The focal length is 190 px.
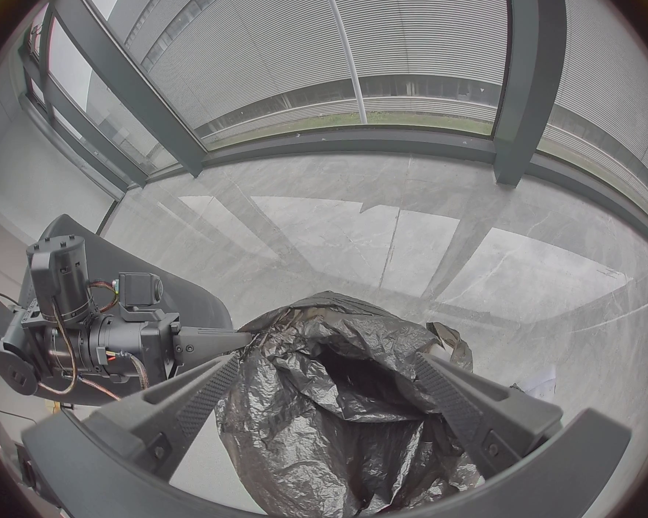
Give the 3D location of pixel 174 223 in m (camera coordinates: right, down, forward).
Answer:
(-0.735, -0.180, 0.778)

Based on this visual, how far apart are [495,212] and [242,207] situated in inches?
29.44

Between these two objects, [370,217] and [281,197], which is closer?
[370,217]

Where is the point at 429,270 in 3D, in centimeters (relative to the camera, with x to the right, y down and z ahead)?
(21.1, 2.3, 34.7)

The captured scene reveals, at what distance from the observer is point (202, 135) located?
32.01 inches

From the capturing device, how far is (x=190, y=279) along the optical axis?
1.838 feet

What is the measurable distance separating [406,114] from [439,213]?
34.8 centimetres

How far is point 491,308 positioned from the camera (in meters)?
0.289

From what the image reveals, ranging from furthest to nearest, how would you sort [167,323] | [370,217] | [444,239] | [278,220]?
1. [278,220]
2. [370,217]
3. [444,239]
4. [167,323]

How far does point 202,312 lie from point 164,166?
162.7cm

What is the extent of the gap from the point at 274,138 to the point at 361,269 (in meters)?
0.683

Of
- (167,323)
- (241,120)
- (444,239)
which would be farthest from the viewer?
(241,120)

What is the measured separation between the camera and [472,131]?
41.7cm

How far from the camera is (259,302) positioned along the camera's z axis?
44.1 cm

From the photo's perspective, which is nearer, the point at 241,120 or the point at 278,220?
the point at 278,220

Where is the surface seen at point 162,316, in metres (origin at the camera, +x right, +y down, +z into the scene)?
(-0.140, 0.049, 0.129)

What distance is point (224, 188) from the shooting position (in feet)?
2.421

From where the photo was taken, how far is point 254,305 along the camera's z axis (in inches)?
17.40

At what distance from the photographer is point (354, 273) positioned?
0.399m

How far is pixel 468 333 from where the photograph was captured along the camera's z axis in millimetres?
297

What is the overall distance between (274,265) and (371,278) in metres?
0.243

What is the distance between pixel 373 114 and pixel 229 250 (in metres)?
0.632

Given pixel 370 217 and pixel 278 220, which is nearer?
pixel 370 217
